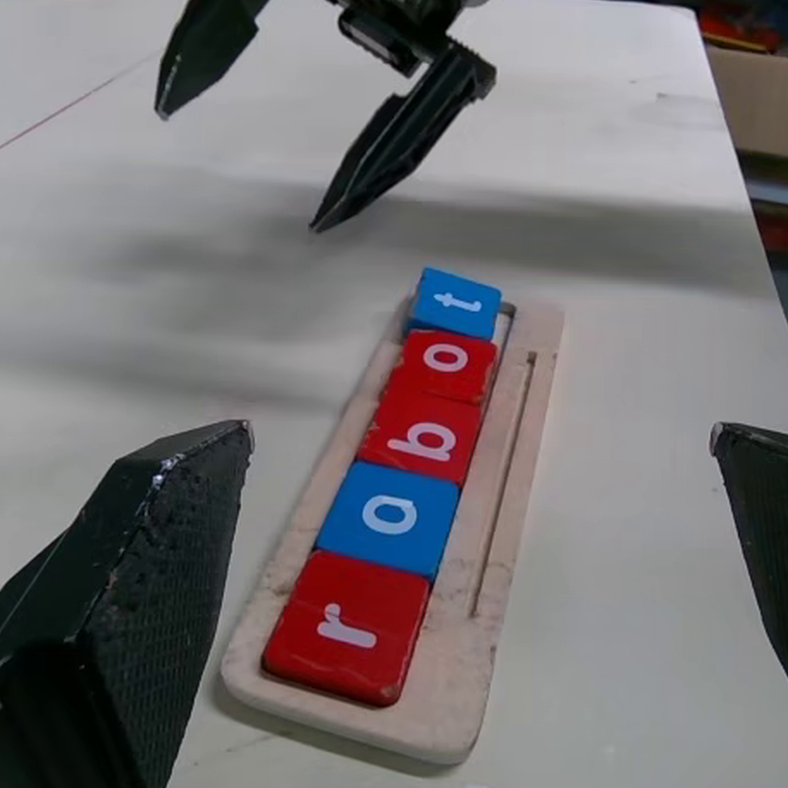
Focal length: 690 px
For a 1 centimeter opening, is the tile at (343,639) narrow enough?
no

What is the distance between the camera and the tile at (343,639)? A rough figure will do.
16 centimeters

